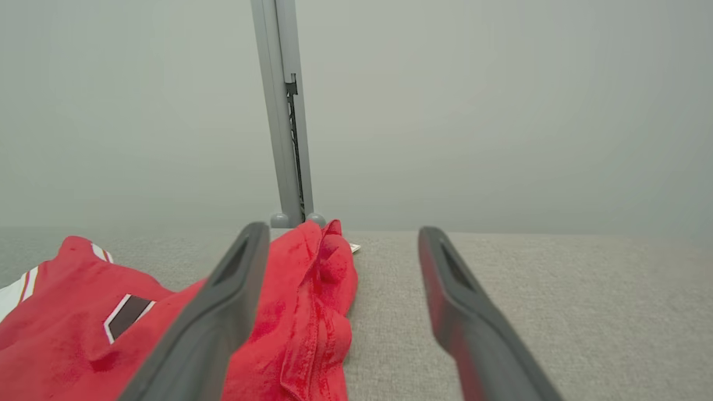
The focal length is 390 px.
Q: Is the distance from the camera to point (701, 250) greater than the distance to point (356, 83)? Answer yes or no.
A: no
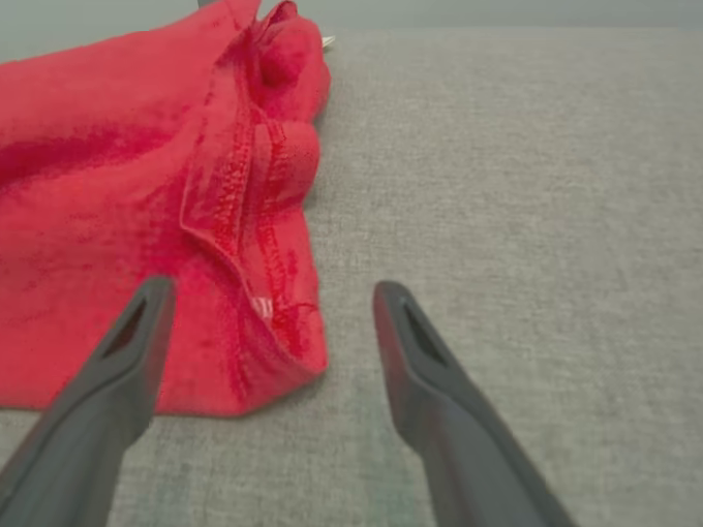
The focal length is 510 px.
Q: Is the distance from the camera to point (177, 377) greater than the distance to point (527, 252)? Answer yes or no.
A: no
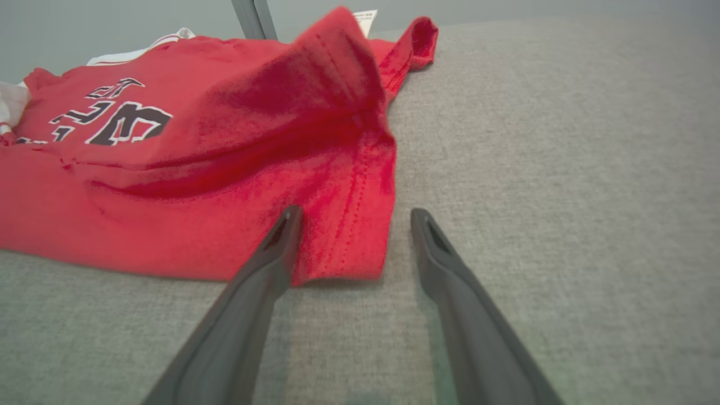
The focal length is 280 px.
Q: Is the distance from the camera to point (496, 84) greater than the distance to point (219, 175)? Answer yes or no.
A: yes
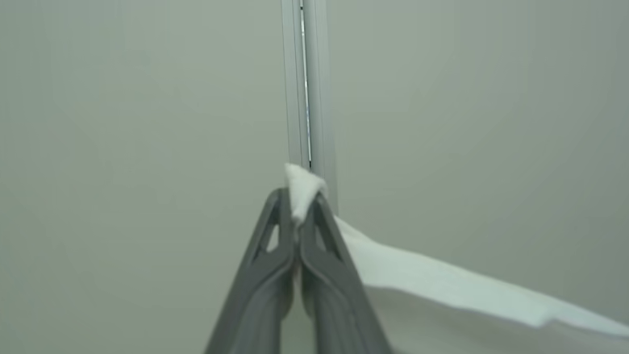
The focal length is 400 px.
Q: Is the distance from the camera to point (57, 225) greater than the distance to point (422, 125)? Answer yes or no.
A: no
